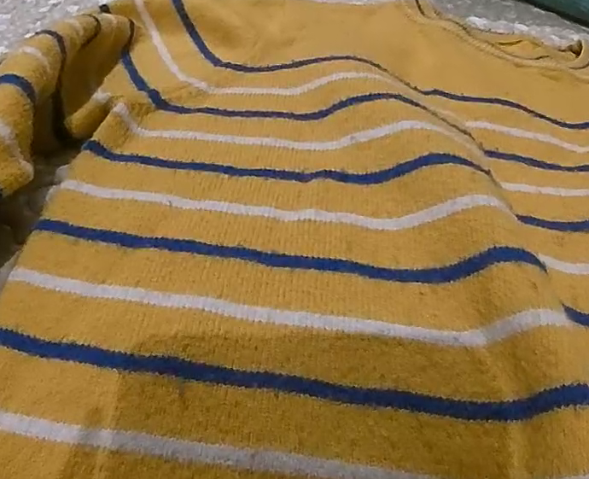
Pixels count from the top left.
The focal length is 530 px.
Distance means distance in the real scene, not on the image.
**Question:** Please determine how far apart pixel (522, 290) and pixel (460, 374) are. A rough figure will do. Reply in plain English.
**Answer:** The actual distance between pixel (522, 290) and pixel (460, 374) is close to 1 inch.

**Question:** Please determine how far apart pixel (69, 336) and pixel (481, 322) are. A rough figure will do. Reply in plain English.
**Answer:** The actual distance between pixel (69, 336) and pixel (481, 322) is close to 4 inches.

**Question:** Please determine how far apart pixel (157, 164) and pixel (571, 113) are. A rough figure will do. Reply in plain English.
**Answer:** The actual distance between pixel (157, 164) and pixel (571, 113) is close to 7 inches.

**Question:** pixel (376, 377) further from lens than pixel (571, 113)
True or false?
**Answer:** false

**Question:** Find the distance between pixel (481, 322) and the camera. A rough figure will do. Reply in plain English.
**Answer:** The z-distance from the camera to pixel (481, 322) is 5 inches.

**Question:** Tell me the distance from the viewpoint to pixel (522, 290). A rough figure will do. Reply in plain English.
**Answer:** The z-distance from the camera to pixel (522, 290) is 5 inches.

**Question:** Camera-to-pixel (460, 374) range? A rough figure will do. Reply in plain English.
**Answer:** The range from the camera to pixel (460, 374) is 4 inches.

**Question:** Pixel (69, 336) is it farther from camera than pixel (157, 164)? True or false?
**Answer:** false

